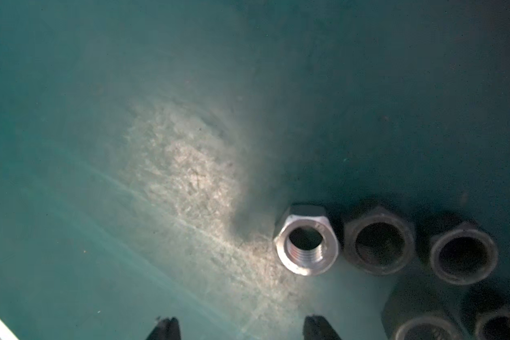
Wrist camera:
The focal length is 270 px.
Operator: How far is the small dark nut at (423, 333) away from the darker nut at (377, 234) (metres)? Roughly is fine.
Robot: About 0.04 meters.
Operator: What's the actual width across the brighter nut at (304, 237) (metres)? Roughly is fine.
Robot: About 0.02 meters.
